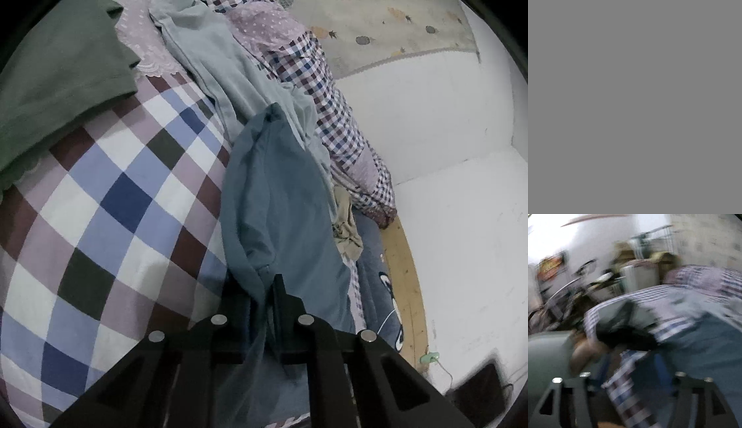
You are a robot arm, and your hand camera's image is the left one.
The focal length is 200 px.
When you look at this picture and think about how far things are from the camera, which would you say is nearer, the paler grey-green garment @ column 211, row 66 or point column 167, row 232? Point column 167, row 232.
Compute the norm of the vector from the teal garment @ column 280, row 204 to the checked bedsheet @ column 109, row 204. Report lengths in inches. 7.0 inches.
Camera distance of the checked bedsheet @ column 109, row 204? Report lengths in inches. 3.1 inches.
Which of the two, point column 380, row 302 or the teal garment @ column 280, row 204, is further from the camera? Point column 380, row 302.
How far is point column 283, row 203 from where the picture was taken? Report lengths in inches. 9.2 inches.
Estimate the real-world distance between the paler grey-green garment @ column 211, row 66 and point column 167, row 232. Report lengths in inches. 8.5 inches.
